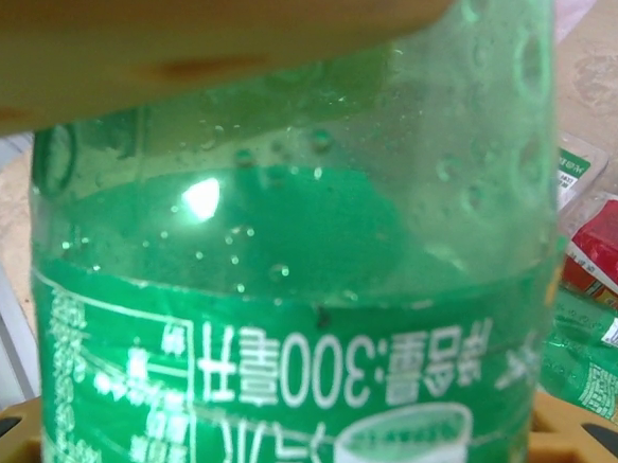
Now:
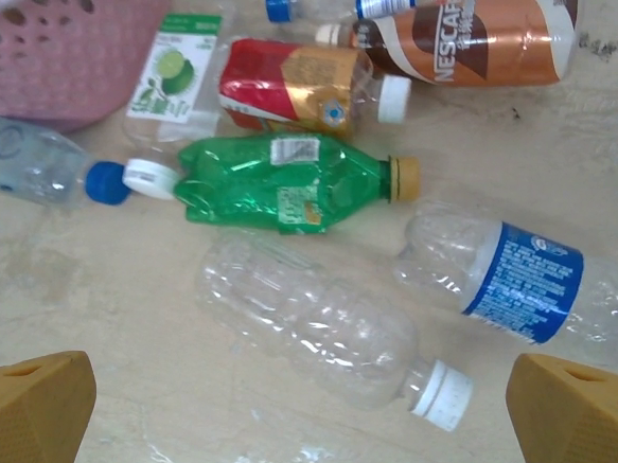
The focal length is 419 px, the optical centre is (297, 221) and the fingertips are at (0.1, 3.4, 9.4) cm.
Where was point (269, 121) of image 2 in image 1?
[607, 291]
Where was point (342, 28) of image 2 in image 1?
out of view
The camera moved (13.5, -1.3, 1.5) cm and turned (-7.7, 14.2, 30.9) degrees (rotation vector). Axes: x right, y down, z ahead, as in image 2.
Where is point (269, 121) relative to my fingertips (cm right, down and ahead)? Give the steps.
Same point in image 1: (607, 291)
Lens distortion: small
Without the rotation = (607, 291) rotated by (7.7, -14.2, -30.9) degrees = (454, 108)
Shift in x = 454 − 269 = 185 px
Pixels from centre = 454 − 297 = 157 px
Depth = (focal length × move right − pixels from centre × move ahead) / shift = (419 × 13.5 − 157 × 1.5) / 185 = (5656.5 − 235.5) / 185 = 5421 / 185 = 29.3 cm
Right of the camera = (x − centre x) × depth / focal length = (269 − 297) × 29.3 / 419 = -2.0 cm
Down from the camera = (y − centre y) × depth / focal length = (121 − 221) × 29.3 / 419 = -7.0 cm
From the fingertips = (right, down, depth) − fingertips = (-2.0, -7.0, 29.3) − (0.1, 3.4, 9.4) = (-2.1, -10.4, 19.9) cm
Is that point where the fingertips would close? no
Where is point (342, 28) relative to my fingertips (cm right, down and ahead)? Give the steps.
Same point in image 1: out of view, so can't triangulate
Estimated depth ≈ 29.8 cm
Right of the camera ≈ 3.3 cm
Down from the camera ≈ -13.9 cm
From the fingertips = (right, down, depth) − fingertips = (3.3, -13.9, 29.8) − (0.1, 3.4, 9.4) = (3.2, -17.3, 20.4) cm
Is that point where the fingertips would close? no
